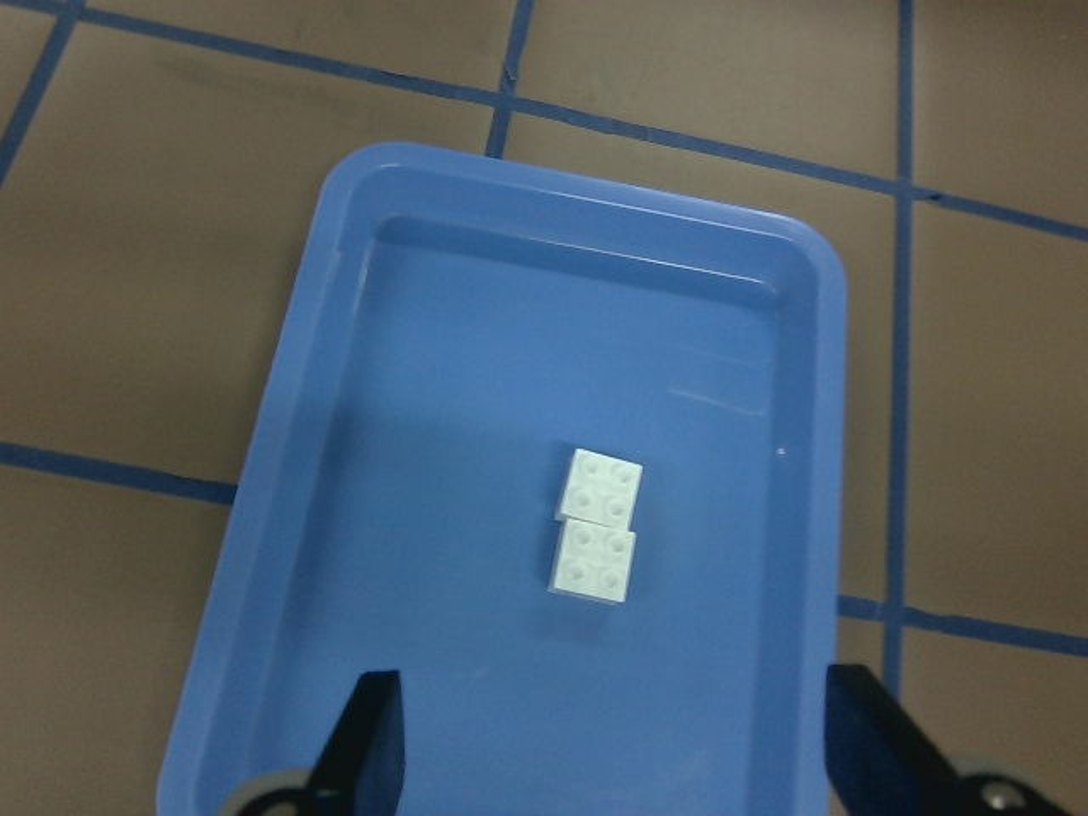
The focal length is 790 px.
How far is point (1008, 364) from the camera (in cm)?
43.6
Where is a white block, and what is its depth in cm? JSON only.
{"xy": [602, 483], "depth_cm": 36.1}
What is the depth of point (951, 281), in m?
0.45
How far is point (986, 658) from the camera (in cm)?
38.5
